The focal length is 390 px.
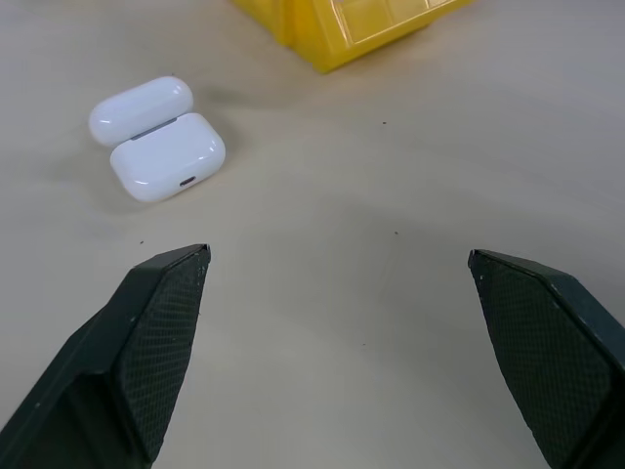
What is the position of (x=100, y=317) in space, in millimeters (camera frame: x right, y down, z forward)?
(-35, 14, 65)

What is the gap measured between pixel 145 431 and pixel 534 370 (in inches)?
2.82

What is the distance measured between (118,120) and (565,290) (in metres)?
0.206

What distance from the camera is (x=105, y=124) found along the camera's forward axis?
196mm

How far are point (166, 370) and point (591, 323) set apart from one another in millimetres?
75

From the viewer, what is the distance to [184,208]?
7.97 inches

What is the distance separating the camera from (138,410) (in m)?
0.061

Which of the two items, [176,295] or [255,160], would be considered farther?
[255,160]

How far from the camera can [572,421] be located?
0.205 feet

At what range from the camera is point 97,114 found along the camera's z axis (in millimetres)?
197

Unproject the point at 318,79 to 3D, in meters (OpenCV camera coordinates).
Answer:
(0.008, -0.104, 0.250)

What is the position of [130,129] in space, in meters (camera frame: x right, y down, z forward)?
(-0.092, -0.057, 0.200)

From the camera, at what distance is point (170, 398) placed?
73mm

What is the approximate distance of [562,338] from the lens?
6.6 cm

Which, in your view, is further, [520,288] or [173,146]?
[173,146]

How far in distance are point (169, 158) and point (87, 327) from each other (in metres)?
0.147

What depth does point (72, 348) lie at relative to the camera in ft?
0.197

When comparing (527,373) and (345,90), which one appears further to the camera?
(345,90)

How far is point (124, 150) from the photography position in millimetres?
197
